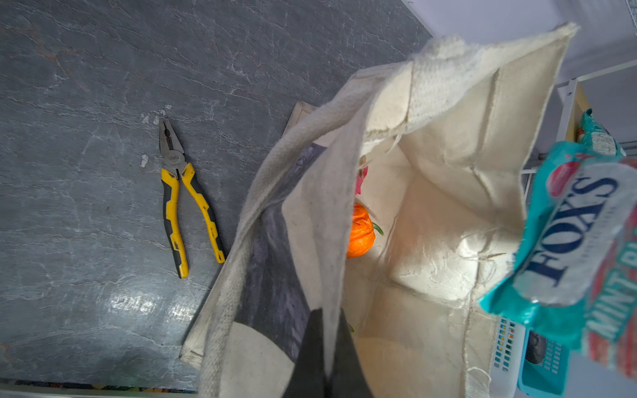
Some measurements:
the surface at (505, 163) distance from lens: 170 mm
the surface at (158, 44) distance from lens: 274 mm
the surface at (70, 271) distance from lens: 237 mm
the surface at (195, 87) distance from lens: 291 mm
the surface at (230, 82) distance from lens: 310 mm
the surface at (205, 269) distance from lens: 292 mm
the surface at (202, 92) distance from viewpoint: 294 mm
true distance the surface at (202, 92) to the surface at (70, 271): 238 mm
